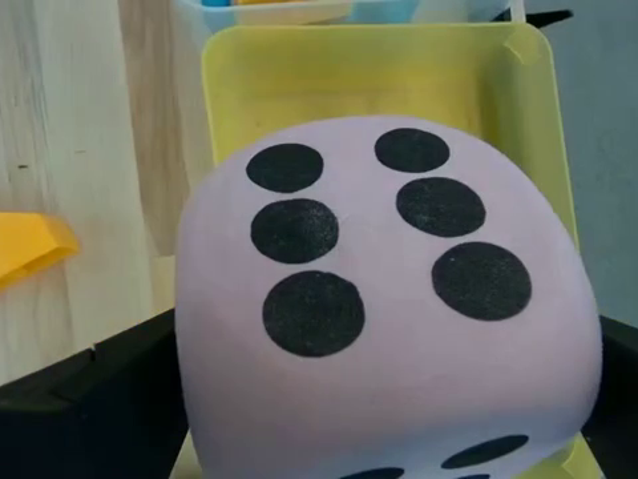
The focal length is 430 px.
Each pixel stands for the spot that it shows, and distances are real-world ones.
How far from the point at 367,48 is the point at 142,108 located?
13.4cm

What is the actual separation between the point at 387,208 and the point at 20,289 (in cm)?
23.8

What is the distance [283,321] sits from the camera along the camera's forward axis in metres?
0.071

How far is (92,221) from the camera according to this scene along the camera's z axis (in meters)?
0.250

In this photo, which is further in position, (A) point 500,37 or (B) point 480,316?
(A) point 500,37

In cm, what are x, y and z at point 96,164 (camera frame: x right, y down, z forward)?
(-12.6, -4.3, 25.2)

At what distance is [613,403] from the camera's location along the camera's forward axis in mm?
79

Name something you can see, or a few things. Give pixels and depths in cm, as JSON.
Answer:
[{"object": "die", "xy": [379, 319], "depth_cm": 7.0}, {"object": "yellow tray", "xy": [313, 80], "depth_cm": 26.3}]

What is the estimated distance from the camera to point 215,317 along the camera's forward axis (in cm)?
7.3

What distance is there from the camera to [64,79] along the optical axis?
0.825 ft

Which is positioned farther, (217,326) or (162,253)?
(162,253)

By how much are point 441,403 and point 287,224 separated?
0.042m

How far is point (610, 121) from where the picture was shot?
4.250ft

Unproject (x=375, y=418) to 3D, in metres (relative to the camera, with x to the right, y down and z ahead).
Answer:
(0.008, 0.027, 0.064)

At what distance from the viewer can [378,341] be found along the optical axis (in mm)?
68

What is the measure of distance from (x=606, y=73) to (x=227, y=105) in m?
1.485

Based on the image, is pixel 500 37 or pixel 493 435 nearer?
pixel 493 435

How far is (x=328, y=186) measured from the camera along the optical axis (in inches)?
3.57
